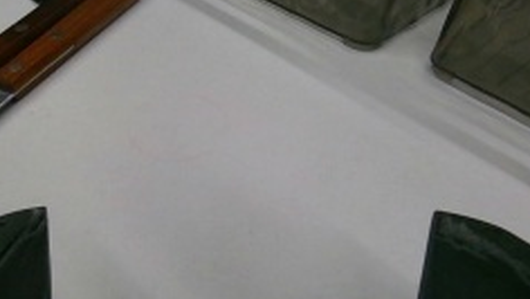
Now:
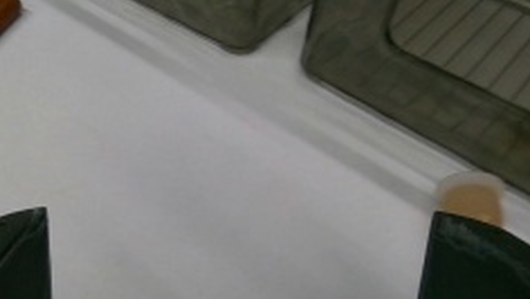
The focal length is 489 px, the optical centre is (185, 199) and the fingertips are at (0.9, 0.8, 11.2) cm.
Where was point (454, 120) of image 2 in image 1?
out of view
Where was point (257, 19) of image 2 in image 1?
[388, 14]
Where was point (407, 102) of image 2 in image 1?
out of view
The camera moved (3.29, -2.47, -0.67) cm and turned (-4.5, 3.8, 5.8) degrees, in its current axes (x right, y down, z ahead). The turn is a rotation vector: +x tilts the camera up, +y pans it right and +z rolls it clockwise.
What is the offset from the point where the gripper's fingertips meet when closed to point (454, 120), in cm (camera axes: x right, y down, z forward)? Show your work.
In image 1: out of view, so can't triangulate
Estimated depth ≈ 17.5 cm
Right of the camera = (x - centre x) · depth / focal length = (454 - 185) · 17.5 / 489 = 9.6 cm
Down from the camera = (y - centre y) · depth / focal length = (120 - 199) · 17.5 / 489 = -2.8 cm
From the fingertips = (right, down, depth) - fingertips = (9.6, -2.8, 17.5) - (0.9, 0.8, 11.2) = (8.7, -3.6, 6.3) cm
Between the fingers? no
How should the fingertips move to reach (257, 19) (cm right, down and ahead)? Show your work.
In image 1: (388, 14)
Lens distortion: small
Without the rotation = (388, 14) rotated by (4.5, -3.8, -5.8) degrees = (336, -45)
Disparity in x = 336 - 257 = 79 px
Pixels from centre = 336 - 185 = 151 px
Depth = (focal length · move right - pixels from centre · move ahead) / disparity = (489 · 3.29 - 151 · (-0.67)) / 79 = (1608.81 - (-101.17)) / 79 = 1709.98 / 79 = 21.6 cm
Right of the camera = (x - centre x) · depth / focal length = (257 - 185) · 21.6 / 489 = 3.2 cm
Down from the camera = (y - centre y) · depth / focal length = (19 - 199) · 21.6 / 489 = -8.0 cm
From the fingertips = (right, down, depth) - fingertips = (3.2, -8.0, 21.6) - (0.9, 0.8, 11.2) = (2.3, -8.8, 10.4) cm
Between the fingers? no
